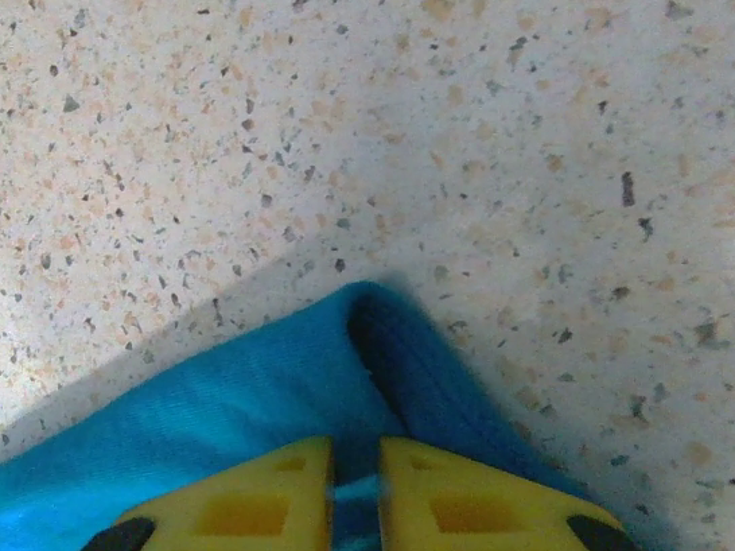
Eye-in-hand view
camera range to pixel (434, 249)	0.091 meters
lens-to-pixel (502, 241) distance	0.086 meters
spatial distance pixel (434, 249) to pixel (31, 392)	0.117 meters
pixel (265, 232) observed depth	0.104 meters
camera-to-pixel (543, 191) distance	0.083 meters
